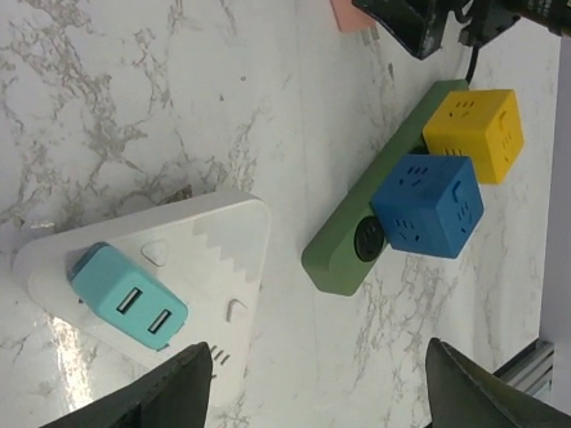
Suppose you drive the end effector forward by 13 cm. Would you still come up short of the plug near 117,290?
No
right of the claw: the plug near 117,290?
No
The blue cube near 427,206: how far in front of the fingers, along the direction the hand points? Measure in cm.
19.5 cm
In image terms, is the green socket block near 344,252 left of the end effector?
No
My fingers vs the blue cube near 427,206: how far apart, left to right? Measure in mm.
Right: 78 mm
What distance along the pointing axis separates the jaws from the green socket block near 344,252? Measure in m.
0.188 m
